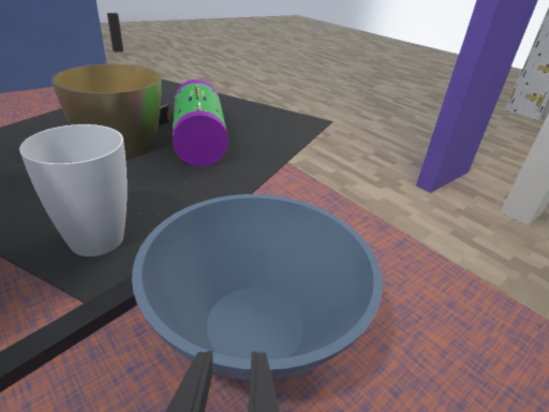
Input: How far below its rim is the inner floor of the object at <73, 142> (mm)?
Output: 85 mm
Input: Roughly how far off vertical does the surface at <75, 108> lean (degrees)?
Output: 9 deg
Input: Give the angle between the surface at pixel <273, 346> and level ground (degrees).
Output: 0 deg
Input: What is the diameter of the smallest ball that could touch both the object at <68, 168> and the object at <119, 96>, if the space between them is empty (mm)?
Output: 95 mm
